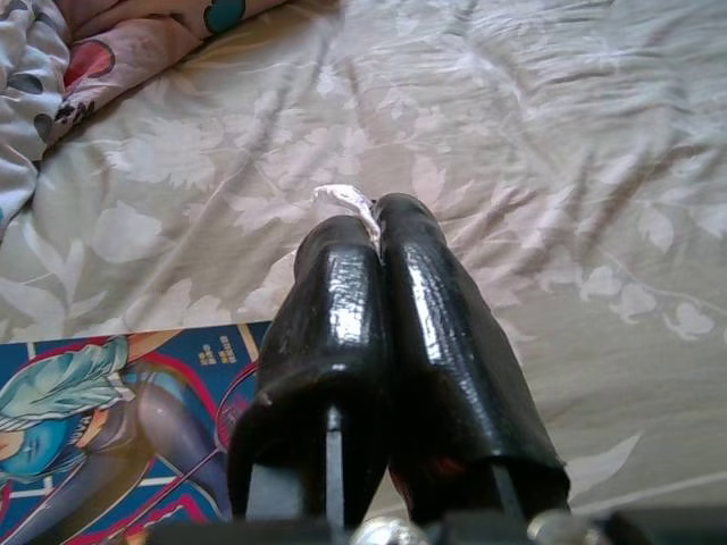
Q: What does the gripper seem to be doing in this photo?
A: It seems to be picking up or holding a small, shiny whitish scrap over a bed or similar fabric-covered surface.
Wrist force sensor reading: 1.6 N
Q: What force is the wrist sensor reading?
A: The wrist force sensor is reading 1.6 N.
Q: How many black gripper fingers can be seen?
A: Two black gripper fingers can be seen.
Q: How far away does the spot at 270,16 sit from the point where this was shot, in m? Tell me briefly.
A: 0.483 m from the camera.
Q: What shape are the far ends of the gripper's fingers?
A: The far ends of the fingers are rounded.
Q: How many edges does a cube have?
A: Twelve edges
